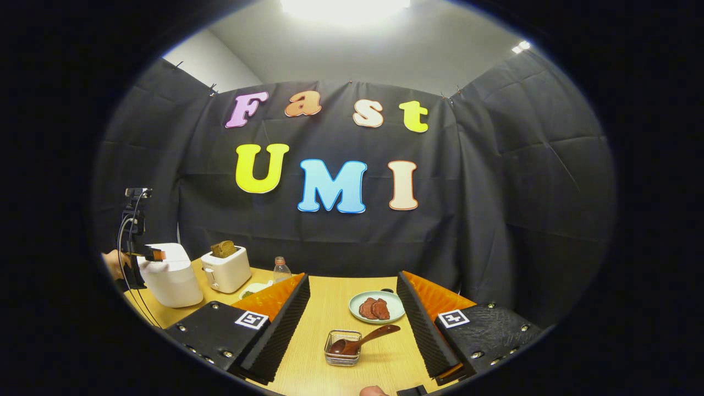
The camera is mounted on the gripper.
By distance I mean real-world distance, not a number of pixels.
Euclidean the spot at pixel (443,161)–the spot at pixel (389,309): 91 centimetres
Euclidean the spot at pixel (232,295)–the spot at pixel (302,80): 141 centimetres
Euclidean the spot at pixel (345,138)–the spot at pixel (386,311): 93 centimetres
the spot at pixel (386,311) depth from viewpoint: 46 centimetres
